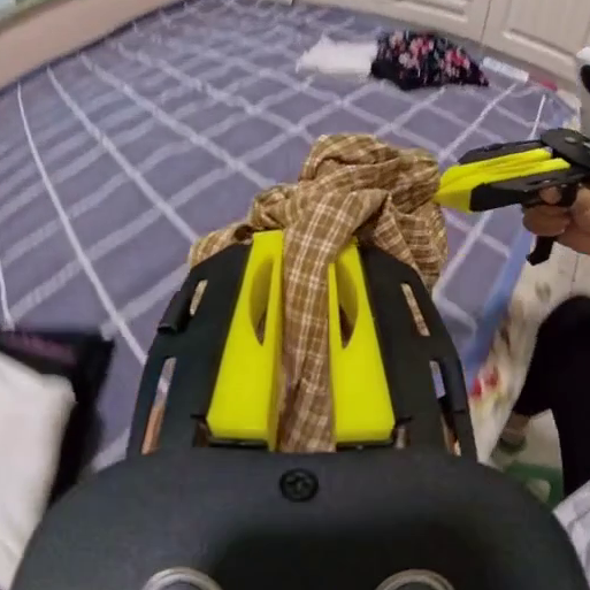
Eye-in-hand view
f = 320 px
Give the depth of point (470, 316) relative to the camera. It's 44 centimeters away.
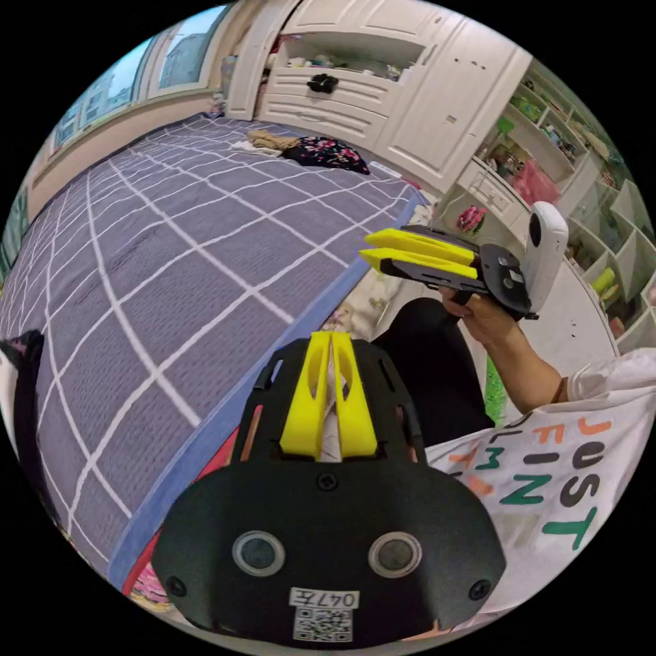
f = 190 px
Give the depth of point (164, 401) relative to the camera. It's 17 centimeters away.
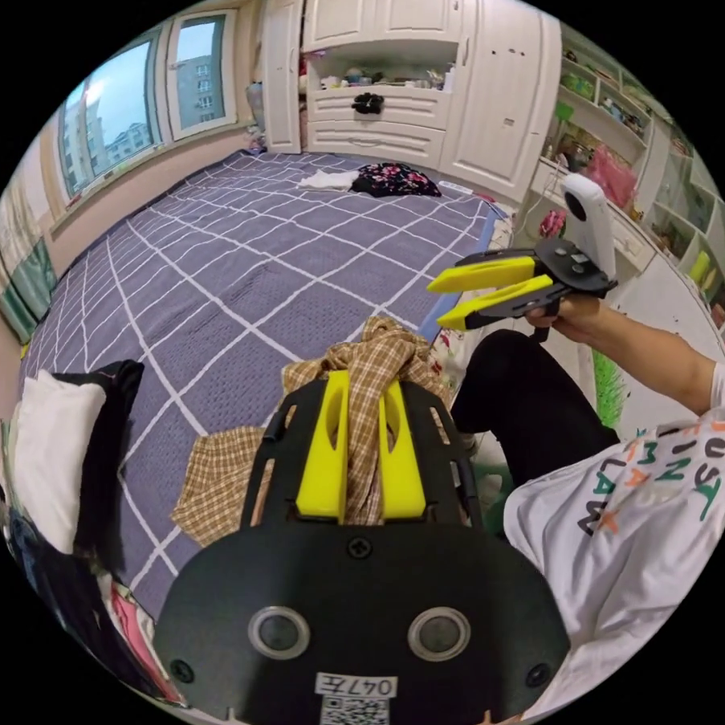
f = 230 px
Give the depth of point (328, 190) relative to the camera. It's 78 centimeters away.
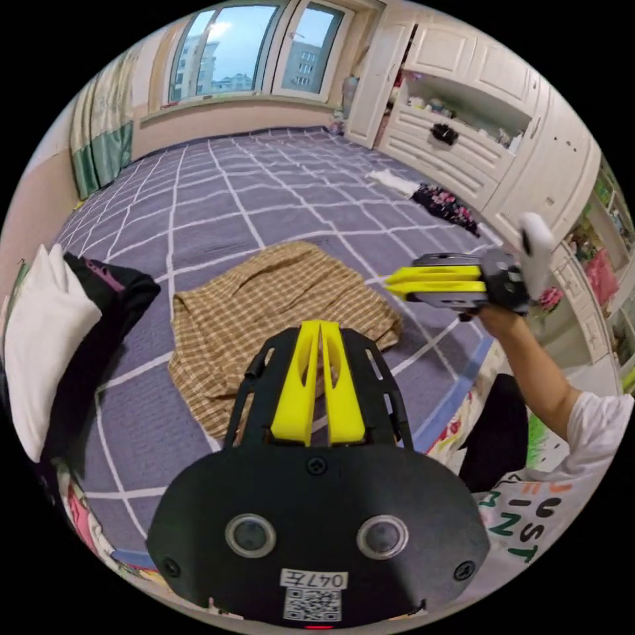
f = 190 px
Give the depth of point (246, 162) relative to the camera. It's 60 centimeters away.
